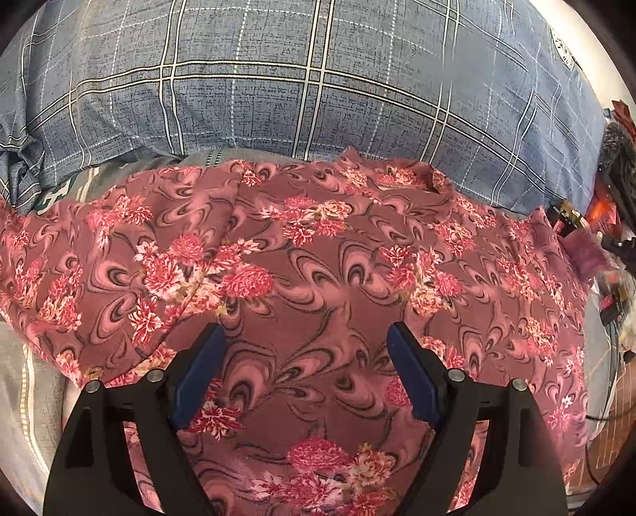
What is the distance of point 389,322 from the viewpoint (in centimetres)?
12.6

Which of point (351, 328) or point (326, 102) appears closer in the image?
point (351, 328)

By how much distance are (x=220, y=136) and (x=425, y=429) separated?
0.291 meters

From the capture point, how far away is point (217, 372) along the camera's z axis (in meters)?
0.096

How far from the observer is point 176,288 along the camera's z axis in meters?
0.115

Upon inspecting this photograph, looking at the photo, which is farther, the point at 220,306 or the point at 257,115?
the point at 257,115

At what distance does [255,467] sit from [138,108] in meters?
0.307

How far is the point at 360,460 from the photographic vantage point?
8.0cm

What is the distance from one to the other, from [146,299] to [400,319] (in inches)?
5.49

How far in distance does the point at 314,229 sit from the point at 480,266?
14.3cm

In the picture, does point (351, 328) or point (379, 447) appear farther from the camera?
point (351, 328)

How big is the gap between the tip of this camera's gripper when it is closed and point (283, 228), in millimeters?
62

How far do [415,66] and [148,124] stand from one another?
28.2 centimetres

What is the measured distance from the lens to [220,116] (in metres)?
0.202

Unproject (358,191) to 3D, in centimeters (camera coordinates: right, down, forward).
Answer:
(4.0, -5.7, 19.0)

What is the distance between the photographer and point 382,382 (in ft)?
0.345

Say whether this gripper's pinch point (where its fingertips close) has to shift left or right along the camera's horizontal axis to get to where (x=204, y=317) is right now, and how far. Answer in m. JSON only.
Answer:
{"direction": "left", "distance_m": 0.051}

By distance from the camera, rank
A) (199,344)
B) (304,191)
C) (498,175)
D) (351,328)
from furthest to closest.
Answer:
1. (498,175)
2. (304,191)
3. (351,328)
4. (199,344)

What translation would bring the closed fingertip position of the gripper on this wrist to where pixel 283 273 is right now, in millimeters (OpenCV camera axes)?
(-14, -29, 2)

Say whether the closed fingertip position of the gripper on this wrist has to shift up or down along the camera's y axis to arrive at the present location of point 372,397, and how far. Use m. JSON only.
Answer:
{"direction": "down", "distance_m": 0.029}

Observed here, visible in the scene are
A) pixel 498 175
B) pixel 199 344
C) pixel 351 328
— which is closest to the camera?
pixel 199 344

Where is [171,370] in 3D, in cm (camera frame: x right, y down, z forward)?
(-4.8, 3.8, 6.9)

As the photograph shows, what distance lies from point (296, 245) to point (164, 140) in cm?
20.0

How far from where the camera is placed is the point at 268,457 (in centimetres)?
7.7

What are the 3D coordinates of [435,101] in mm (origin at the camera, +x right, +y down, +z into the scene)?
(139, -177, 200)

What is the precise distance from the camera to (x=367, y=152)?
252 millimetres

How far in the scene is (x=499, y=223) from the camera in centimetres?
21.8
